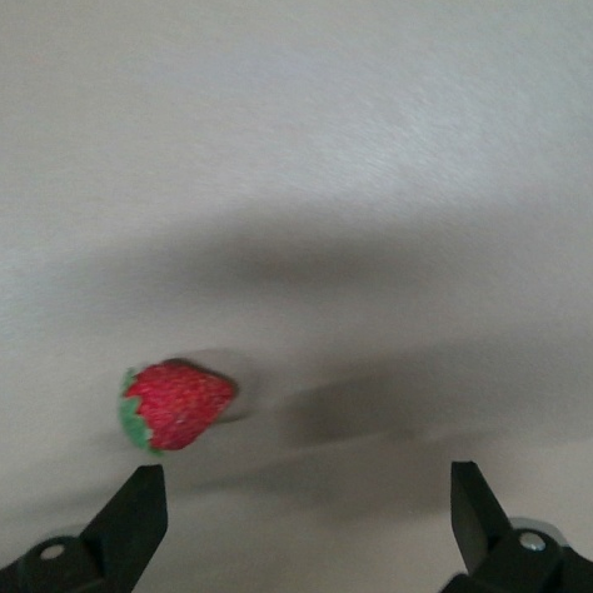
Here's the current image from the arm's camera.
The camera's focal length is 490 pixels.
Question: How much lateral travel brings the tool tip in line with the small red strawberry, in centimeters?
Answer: left: 4.6 cm

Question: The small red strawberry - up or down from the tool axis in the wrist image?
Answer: up

